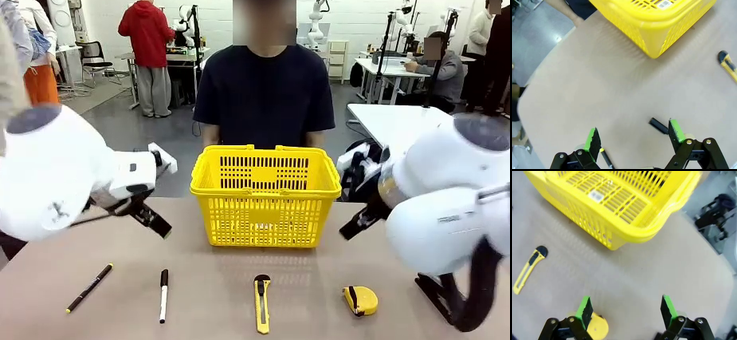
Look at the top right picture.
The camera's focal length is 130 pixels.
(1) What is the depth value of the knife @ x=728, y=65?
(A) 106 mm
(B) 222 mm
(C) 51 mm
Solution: (B)
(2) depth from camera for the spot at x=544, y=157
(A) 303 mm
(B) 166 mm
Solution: (A)
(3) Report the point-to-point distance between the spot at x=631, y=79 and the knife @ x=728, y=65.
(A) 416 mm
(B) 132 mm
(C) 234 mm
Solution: (C)
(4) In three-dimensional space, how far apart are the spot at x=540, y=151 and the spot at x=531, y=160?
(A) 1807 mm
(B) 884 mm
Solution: (A)
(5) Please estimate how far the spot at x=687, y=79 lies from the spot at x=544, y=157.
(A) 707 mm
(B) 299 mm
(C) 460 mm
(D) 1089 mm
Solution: (C)
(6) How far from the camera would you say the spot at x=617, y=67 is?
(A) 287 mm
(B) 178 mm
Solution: (A)
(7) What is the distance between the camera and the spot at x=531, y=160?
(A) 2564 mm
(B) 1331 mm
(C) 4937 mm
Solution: (B)
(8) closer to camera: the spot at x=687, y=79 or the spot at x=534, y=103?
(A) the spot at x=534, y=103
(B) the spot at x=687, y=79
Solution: (B)
